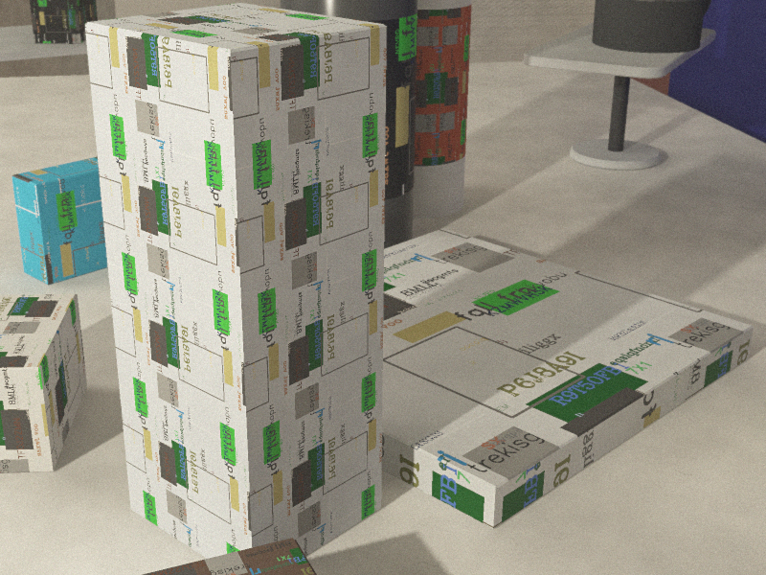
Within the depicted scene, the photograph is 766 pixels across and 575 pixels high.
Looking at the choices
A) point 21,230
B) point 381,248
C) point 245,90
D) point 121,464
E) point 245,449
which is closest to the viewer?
point 245,90

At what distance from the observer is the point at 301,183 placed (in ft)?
1.17

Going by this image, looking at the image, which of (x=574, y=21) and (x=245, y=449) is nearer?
(x=245, y=449)

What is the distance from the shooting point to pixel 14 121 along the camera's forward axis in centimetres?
104.7

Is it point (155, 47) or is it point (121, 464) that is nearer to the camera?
point (155, 47)

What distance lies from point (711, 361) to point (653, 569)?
0.16 metres

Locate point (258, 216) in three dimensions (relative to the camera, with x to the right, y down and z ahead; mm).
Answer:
(-40, -23, 347)

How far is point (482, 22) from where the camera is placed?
1.62 m

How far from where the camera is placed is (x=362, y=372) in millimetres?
410

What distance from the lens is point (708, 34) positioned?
3.097 feet

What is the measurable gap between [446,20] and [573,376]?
32.2 cm

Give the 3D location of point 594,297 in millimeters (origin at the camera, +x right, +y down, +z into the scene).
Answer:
(119, 6, 603)

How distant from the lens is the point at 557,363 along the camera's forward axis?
0.53m

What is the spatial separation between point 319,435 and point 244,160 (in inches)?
4.58

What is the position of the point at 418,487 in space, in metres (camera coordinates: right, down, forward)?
(0.015, 0.085, 0.457)

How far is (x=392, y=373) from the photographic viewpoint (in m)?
0.51

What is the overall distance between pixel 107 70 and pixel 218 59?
6.0 centimetres

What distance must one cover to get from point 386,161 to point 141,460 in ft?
1.05

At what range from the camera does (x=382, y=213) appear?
1.292 feet

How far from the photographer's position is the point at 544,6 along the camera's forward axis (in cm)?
163.1

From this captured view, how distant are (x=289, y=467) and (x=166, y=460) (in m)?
0.05

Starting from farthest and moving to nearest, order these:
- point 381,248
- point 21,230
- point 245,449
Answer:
point 21,230 > point 381,248 > point 245,449
